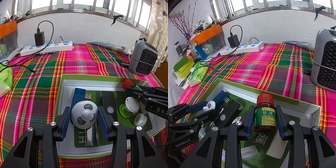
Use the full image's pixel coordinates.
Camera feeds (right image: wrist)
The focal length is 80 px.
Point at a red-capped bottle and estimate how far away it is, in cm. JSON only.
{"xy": [265, 114], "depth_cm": 9.9}
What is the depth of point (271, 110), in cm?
10.5
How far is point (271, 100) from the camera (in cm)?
12.0
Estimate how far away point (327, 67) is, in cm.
10.9
